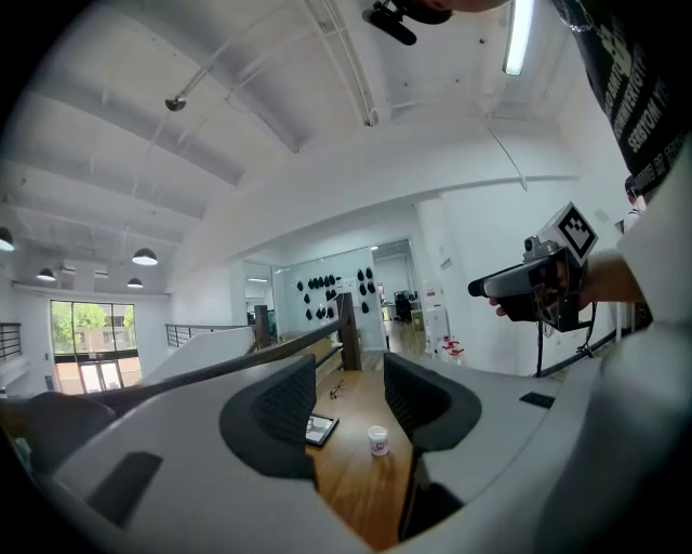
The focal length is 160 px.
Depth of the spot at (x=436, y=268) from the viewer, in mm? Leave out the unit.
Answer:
2554
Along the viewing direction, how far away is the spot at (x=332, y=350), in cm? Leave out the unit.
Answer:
130.0
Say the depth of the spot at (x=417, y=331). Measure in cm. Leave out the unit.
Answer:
423.4
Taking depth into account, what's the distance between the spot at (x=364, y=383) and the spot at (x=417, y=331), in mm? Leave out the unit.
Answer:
4064
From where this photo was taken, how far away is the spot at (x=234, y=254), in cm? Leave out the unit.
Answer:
237.7
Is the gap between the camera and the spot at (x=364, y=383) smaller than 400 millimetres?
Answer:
No.
